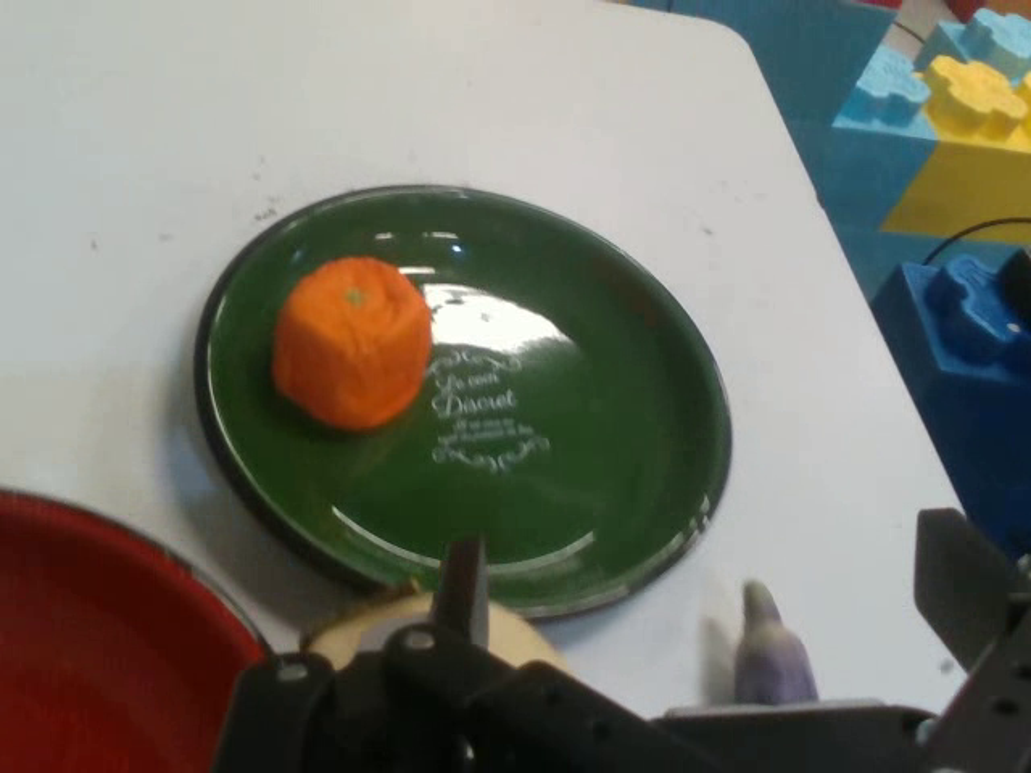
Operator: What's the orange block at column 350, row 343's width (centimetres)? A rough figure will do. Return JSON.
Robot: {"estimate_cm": 6}
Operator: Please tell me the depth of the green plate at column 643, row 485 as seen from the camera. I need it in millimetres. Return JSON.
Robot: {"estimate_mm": 428}
